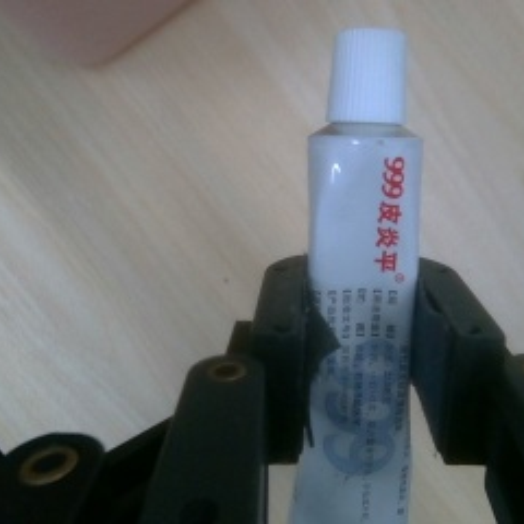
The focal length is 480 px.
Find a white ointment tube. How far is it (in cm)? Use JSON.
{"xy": [363, 230], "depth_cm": 8.5}
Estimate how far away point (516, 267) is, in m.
0.211
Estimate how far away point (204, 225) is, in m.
0.203
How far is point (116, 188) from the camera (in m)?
0.201
